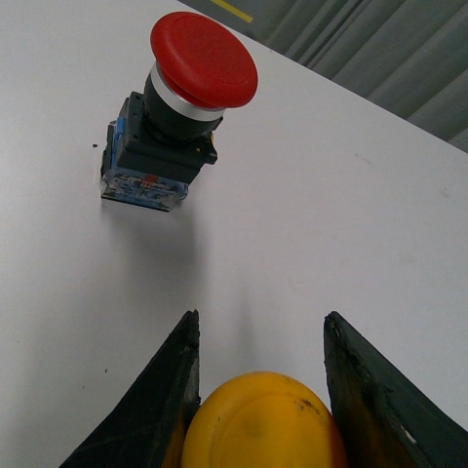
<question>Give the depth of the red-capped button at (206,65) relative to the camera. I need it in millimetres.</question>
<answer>Around 119mm.</answer>
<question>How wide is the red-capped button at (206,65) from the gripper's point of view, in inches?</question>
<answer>Maybe 1.4in.</answer>
